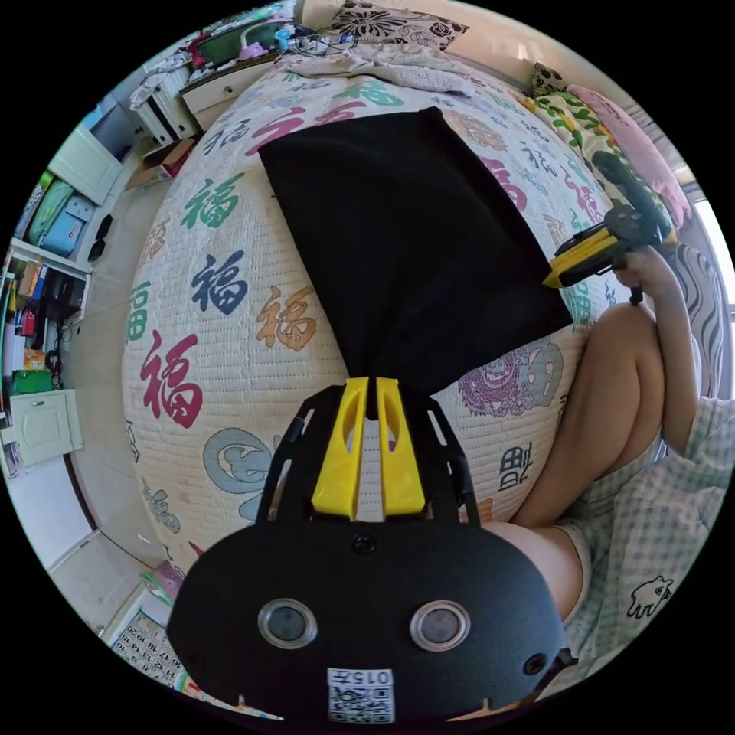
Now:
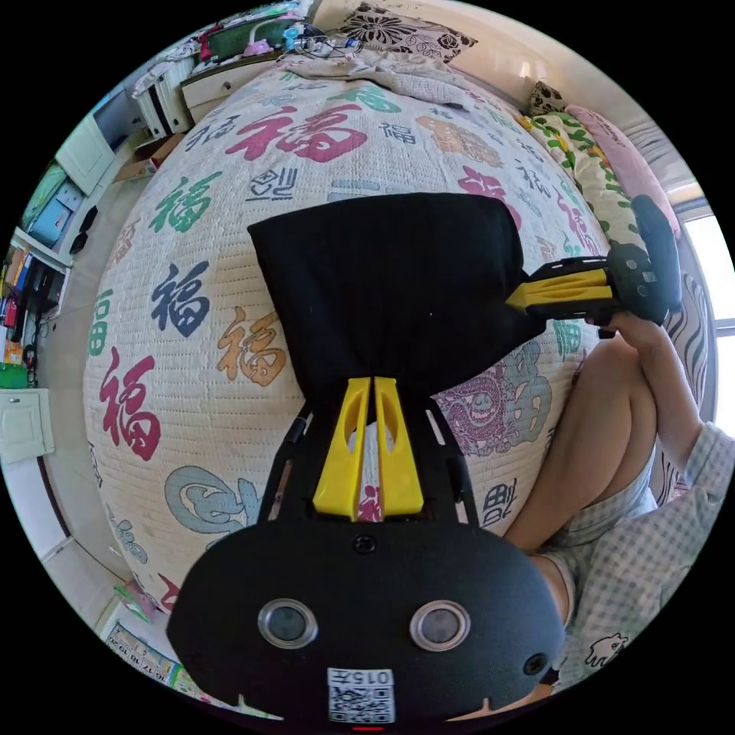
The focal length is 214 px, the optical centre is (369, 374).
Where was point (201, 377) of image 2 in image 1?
[242, 347]
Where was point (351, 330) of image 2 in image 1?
[372, 300]
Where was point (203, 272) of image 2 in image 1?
[239, 260]
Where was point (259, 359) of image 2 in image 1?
[293, 328]
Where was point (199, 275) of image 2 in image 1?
[236, 262]
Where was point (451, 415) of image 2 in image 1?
[466, 378]
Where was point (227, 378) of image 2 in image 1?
[265, 346]
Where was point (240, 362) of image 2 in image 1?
[276, 332]
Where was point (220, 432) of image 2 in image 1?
[259, 394]
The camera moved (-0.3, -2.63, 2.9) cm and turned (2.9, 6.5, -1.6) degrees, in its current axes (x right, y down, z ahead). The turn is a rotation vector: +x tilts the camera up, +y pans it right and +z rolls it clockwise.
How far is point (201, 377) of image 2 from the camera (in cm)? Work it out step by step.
In image 1: (242, 347)
Lens distortion: too large to triangulate
Depth: about 16.4 cm
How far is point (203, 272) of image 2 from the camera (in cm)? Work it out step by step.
In image 1: (239, 260)
Lens distortion: too large to triangulate
Depth: about 16.6 cm
